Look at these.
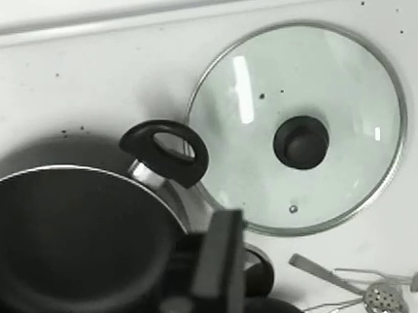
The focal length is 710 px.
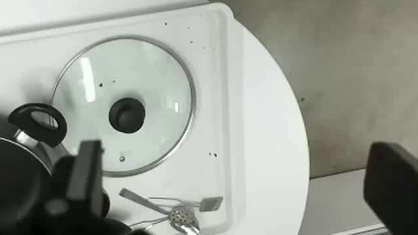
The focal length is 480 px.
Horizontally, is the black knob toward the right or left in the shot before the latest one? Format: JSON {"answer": "right"}
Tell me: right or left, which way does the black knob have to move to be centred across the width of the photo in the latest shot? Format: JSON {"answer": "right"}
